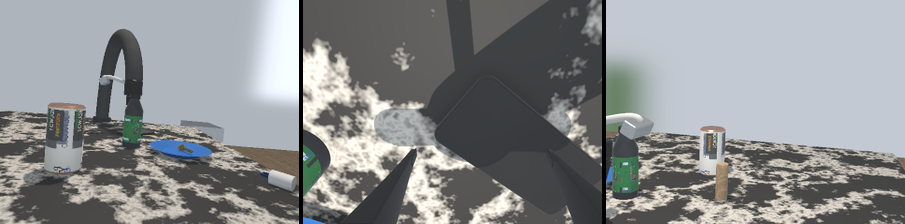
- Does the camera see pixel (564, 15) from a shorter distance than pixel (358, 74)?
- Yes.
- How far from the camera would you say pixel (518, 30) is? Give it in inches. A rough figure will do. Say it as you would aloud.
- Six inches.
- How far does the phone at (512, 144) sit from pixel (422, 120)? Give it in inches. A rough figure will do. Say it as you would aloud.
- Three inches.
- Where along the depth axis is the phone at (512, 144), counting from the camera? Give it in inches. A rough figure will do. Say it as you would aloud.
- Eight inches.
